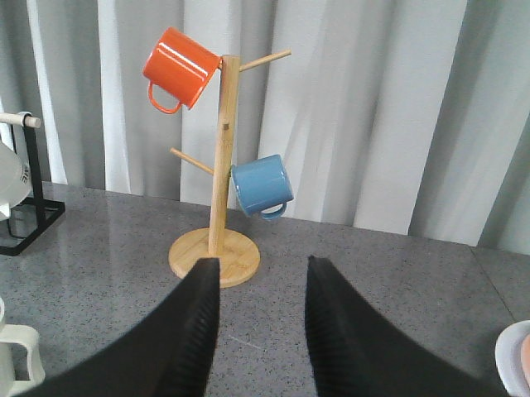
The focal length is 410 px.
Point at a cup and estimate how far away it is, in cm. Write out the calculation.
Pixel: (262, 184)
Edges: (237, 196), (289, 181)
Apparent span = √((289 - 237)² + (196 - 181)²) = 54 px
True span ≈ 7.0 cm
Depth = focal length × true span / apparent span = 410 × 7.0 / 54 = 53.1 cm
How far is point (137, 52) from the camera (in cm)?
63.6
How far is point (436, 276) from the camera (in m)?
0.628
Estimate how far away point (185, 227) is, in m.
0.671
